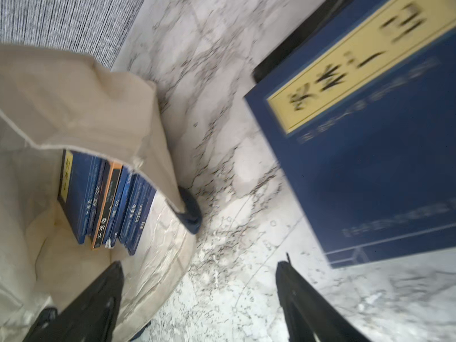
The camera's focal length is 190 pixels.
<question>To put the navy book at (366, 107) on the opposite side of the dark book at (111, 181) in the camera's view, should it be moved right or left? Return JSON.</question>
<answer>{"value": "left"}</answer>
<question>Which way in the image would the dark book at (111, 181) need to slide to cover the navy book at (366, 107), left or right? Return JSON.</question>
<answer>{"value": "right"}</answer>
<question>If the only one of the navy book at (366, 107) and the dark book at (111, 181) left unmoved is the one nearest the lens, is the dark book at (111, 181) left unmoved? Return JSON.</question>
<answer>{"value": "no"}</answer>
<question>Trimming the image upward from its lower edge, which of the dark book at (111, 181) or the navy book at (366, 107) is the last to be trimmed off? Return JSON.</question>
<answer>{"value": "the navy book"}</answer>
